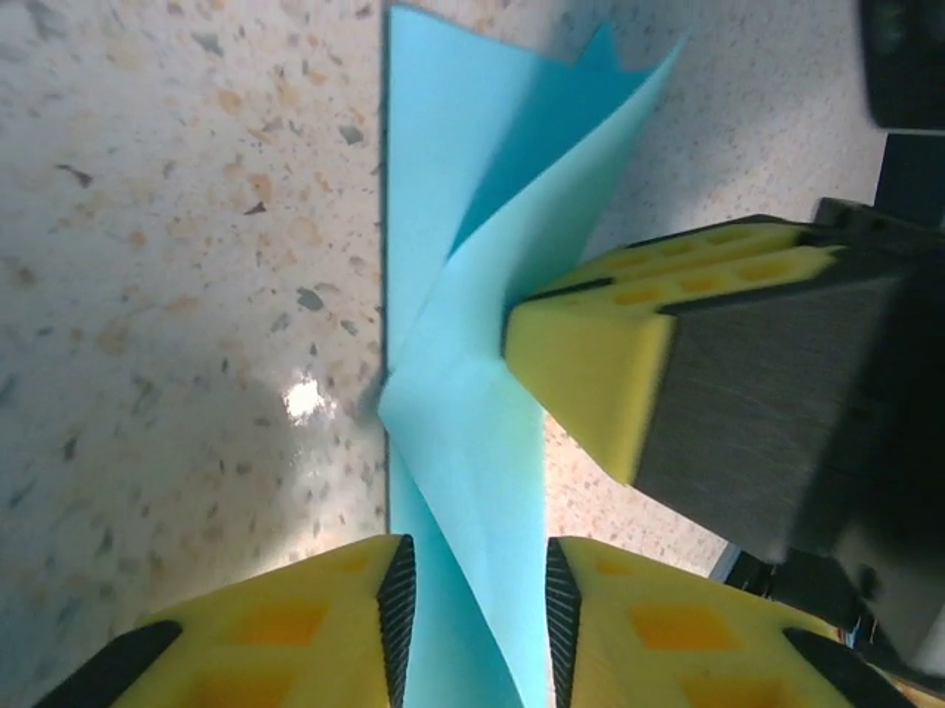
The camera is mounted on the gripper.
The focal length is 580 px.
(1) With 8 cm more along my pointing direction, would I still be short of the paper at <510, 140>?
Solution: No
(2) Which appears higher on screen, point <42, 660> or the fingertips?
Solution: The fingertips
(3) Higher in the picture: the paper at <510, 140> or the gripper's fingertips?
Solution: The paper at <510, 140>
